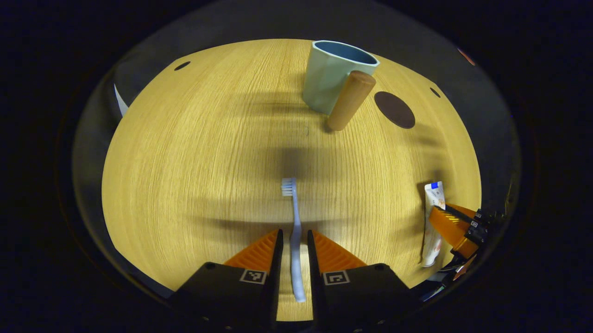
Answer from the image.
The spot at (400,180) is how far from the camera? 18.5 centimeters
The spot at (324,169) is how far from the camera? 18.1 centimeters
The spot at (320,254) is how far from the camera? 9.5 centimeters
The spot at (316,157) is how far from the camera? 18.5 centimeters
